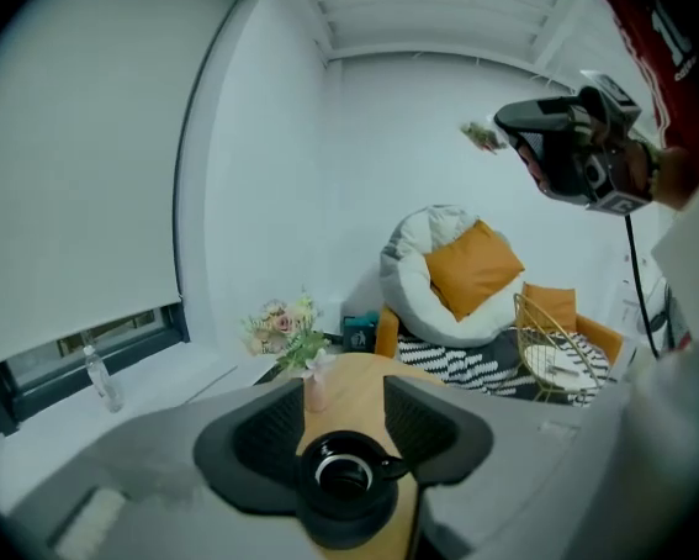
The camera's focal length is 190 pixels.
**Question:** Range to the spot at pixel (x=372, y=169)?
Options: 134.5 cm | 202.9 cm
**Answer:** 134.5 cm

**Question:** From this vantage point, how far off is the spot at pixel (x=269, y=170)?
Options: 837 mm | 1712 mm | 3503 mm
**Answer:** 837 mm

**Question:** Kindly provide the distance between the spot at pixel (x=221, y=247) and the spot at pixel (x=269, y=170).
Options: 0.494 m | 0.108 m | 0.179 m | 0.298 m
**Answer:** 0.494 m

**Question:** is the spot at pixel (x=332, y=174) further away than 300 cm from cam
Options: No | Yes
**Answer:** No

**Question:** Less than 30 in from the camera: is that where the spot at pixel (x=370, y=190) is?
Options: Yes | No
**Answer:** No

